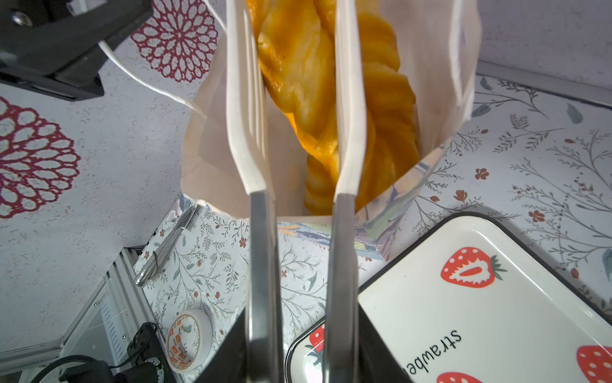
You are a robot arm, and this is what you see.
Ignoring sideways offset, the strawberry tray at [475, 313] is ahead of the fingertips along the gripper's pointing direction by 10.9 centimeters.
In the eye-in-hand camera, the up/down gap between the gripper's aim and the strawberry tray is 15.7 centimeters down.
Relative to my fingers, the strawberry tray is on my right.
